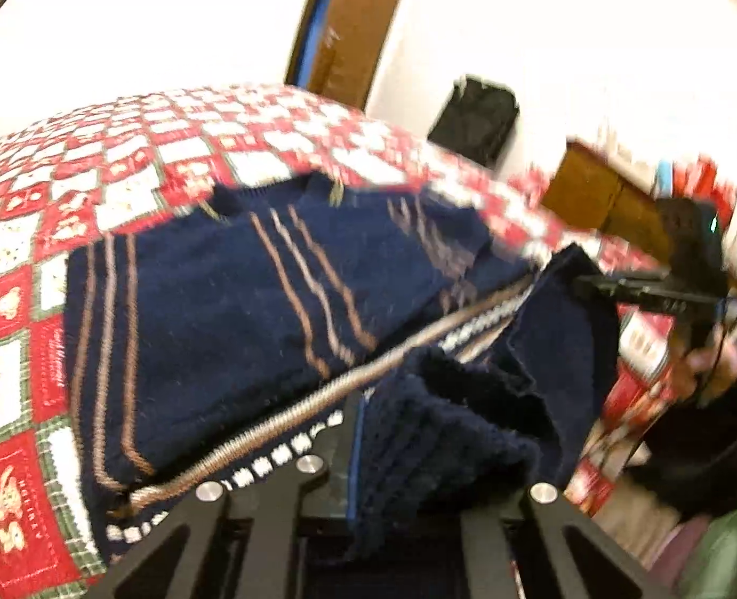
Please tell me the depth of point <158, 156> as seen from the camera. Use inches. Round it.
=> Looks like 16 in.
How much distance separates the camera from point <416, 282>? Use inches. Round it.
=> About 11 in.
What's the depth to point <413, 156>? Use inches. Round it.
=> Looks like 26 in.
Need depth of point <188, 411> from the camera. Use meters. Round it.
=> I'd say 0.15 m.
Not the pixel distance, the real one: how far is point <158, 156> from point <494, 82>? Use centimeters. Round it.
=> Around 224 cm, point to point.
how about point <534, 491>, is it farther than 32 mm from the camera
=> yes
